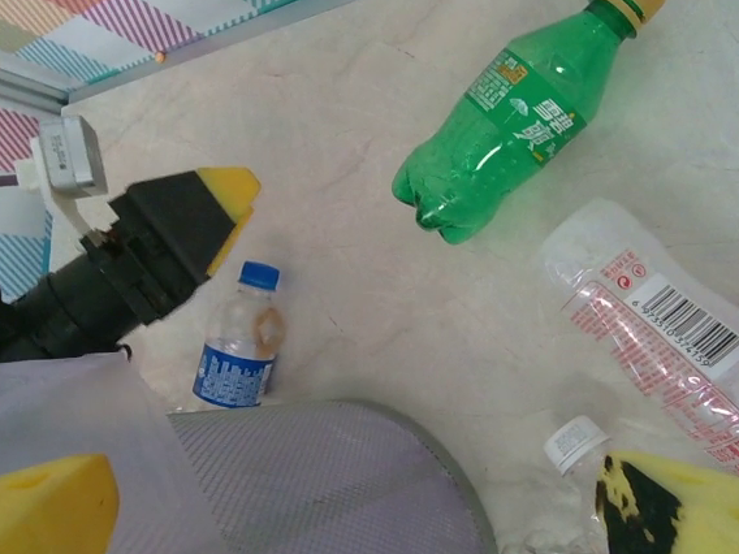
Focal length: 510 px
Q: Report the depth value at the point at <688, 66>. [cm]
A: 27.4 centimetres from the camera.
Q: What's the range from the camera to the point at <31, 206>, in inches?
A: I'd say 28.4 inches.
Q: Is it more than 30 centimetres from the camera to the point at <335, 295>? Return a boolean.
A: True
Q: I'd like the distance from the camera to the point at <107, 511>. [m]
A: Its depth is about 0.088 metres.
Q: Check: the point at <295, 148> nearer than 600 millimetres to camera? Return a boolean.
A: True
